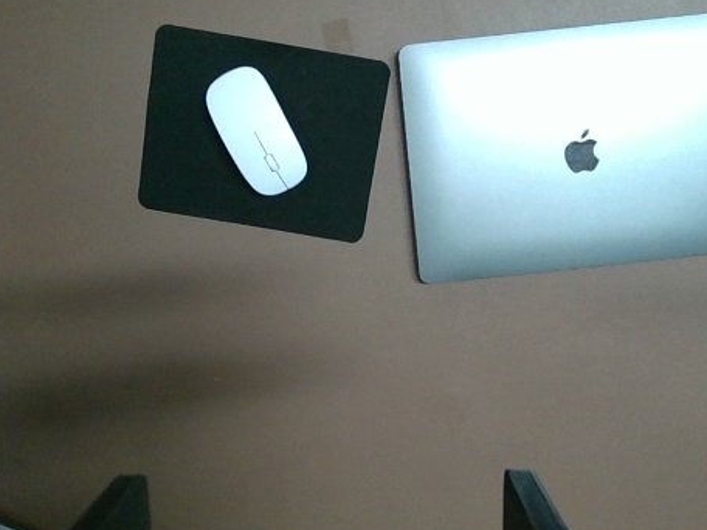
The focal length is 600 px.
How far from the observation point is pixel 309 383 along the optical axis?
57.7cm

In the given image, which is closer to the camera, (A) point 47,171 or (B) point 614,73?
(B) point 614,73

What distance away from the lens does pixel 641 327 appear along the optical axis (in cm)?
55.9

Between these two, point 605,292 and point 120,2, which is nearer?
point 120,2

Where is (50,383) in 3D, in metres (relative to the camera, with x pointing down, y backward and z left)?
(0.114, -0.582, 0.291)

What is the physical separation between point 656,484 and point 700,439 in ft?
0.202

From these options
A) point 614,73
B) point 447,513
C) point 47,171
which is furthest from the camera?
point 447,513

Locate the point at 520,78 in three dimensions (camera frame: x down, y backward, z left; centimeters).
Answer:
(-16.1, -51.3, -14.4)

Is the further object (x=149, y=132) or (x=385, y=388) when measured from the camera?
(x=385, y=388)

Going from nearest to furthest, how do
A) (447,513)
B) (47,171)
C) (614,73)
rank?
(614,73)
(47,171)
(447,513)

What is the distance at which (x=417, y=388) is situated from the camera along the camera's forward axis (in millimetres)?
575

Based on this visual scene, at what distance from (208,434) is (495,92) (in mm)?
417

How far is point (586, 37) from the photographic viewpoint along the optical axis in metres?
0.506

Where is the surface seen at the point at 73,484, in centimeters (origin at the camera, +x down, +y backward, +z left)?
(21.8, -60.2, 27.8)

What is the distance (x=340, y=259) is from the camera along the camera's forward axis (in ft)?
1.815

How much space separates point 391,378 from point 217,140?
27.2cm

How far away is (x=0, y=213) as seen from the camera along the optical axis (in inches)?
21.73

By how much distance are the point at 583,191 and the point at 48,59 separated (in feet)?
1.591

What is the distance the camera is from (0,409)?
1.931ft

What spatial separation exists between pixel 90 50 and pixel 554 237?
441 mm

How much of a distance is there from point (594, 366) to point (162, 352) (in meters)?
0.412

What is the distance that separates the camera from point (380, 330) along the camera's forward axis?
56.5 cm

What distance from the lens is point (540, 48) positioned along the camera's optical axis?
0.508 meters
